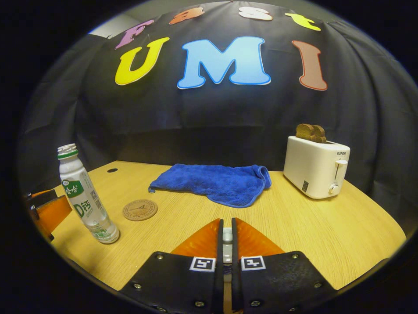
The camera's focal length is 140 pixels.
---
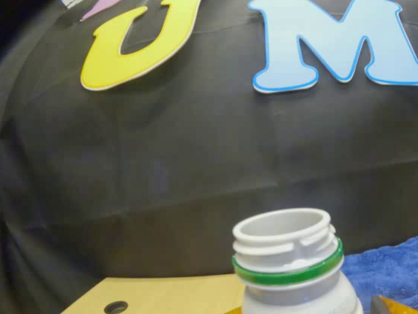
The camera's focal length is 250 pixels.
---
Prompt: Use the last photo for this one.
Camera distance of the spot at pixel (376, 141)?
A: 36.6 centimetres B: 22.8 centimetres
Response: A

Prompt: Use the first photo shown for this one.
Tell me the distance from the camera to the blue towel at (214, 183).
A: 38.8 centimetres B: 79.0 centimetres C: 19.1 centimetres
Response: A

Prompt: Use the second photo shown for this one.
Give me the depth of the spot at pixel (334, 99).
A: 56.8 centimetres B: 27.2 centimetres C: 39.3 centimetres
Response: C

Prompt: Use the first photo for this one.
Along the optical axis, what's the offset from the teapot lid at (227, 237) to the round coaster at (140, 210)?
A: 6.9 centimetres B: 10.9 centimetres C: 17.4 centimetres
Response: C

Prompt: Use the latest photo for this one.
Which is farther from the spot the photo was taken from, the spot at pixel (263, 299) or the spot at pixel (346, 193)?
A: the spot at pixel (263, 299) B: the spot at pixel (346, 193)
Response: B

